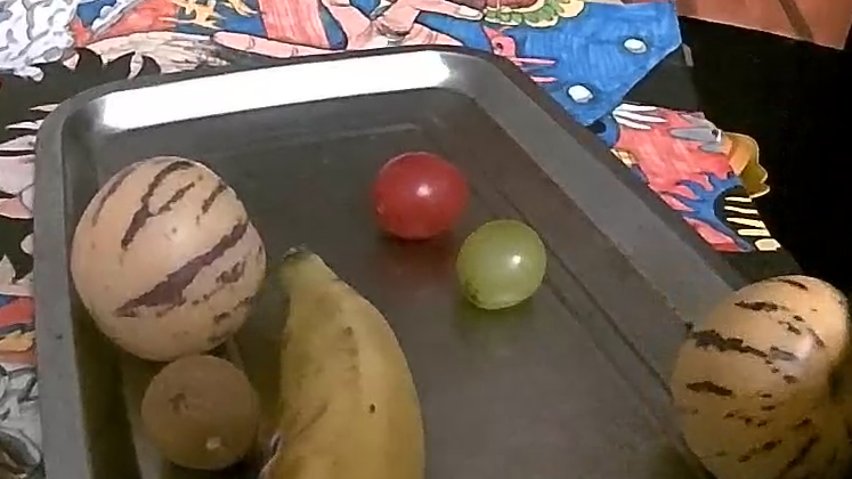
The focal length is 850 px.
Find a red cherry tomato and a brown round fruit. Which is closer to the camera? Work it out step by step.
Red cherry tomato: at (418, 195), depth ≈ 26.6 cm
Brown round fruit: at (202, 411), depth ≈ 17.8 cm
Depths: 17.8 < 26.6
Answer: brown round fruit
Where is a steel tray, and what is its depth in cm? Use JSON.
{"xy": [544, 396], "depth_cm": 23.0}
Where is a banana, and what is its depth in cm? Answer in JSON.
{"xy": [348, 462], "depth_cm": 15.9}
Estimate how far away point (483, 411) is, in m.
0.223
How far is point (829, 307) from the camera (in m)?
0.190
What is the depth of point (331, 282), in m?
0.198
